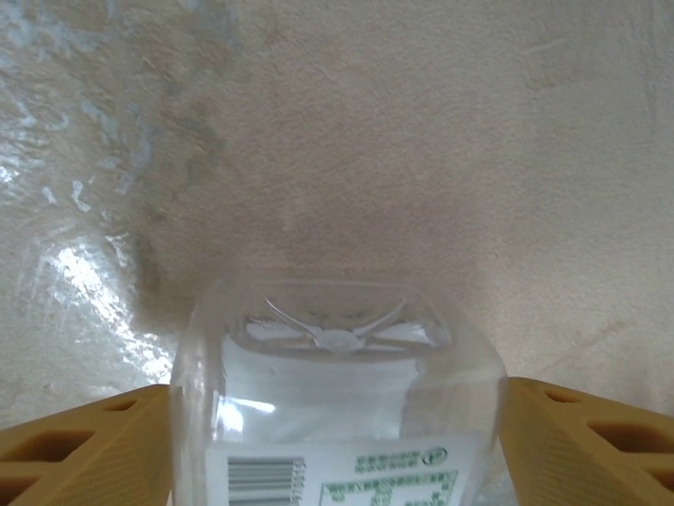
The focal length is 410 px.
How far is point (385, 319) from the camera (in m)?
0.10
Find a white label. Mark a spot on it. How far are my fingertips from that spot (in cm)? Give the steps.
Where the fingertips would meet: pixel (336, 400), depth ≈ 9.4 cm
White label: pixel (424, 471), depth ≈ 7.7 cm
Ahead = object depth - fingertip depth = 7.7 - 9.4 = -1.7 cm
Right of the fingertips ≈ 1.7 cm
Down from the fingertips ≈ 0.7 cm
Straight-line distance = √(ahead² + right² + down²) = √((-1.7)² + 1.7² + 0.7²) = 2.5 cm
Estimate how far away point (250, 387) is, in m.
0.07
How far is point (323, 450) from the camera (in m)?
0.07
